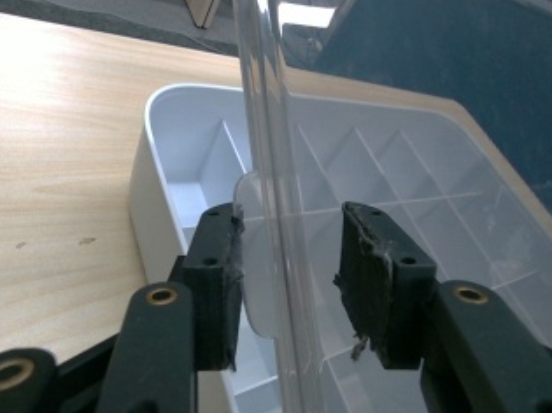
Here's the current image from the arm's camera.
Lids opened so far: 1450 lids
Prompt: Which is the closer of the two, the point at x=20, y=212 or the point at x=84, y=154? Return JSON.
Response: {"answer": "point at x=20, y=212"}

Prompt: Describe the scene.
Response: A dark two-fingered gripper with worn, frayed pads reaches over a pale plastic box divided into compartments. A clear lid stands between the fingers, and the box rests on a light wooden surface. Dark flooring shows in the background.

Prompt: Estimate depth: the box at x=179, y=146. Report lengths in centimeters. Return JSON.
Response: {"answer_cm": 23.8}

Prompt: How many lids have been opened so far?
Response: 1450 lids

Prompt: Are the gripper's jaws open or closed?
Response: Open

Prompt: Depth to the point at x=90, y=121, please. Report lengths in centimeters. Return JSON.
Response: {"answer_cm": 26.0}

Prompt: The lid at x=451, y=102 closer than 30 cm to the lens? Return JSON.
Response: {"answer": true}

